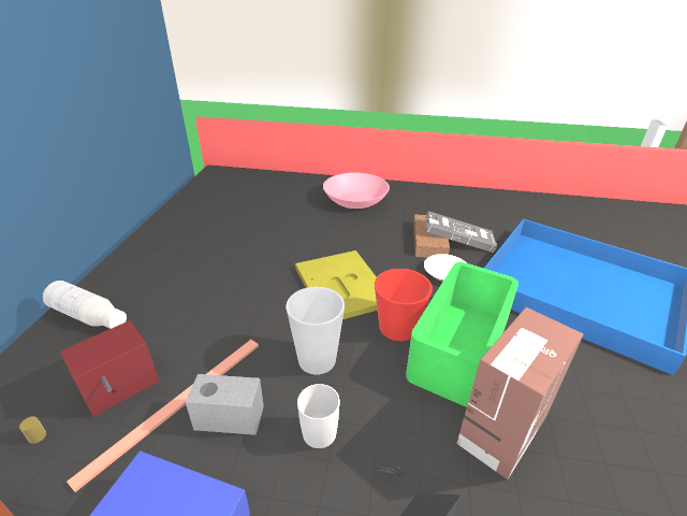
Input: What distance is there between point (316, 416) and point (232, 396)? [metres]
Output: 0.11 m.
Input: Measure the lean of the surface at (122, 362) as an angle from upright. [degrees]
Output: 0°.
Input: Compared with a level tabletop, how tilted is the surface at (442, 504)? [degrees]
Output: 52°.
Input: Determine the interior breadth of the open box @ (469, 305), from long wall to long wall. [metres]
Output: 0.08 m.
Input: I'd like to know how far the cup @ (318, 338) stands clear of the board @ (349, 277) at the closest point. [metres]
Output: 0.05 m.
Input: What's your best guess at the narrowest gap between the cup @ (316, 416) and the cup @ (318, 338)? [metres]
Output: 0.06 m.
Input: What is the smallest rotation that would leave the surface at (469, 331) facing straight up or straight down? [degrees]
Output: 0°.
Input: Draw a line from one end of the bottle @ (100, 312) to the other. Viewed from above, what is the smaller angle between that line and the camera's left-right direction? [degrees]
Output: 26°.
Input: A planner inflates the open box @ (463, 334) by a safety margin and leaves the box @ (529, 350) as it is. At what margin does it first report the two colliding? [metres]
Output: 0.01 m.
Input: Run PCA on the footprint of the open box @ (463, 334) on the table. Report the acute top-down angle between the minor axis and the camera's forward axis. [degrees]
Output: 60°.
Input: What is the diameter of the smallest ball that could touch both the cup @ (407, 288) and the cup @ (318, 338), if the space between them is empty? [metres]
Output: 0.06 m.
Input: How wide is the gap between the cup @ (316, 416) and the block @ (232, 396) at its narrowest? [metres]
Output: 0.05 m.
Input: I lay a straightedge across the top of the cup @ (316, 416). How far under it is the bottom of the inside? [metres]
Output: 0.05 m.
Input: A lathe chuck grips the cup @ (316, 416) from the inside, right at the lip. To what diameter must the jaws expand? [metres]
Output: 0.05 m.
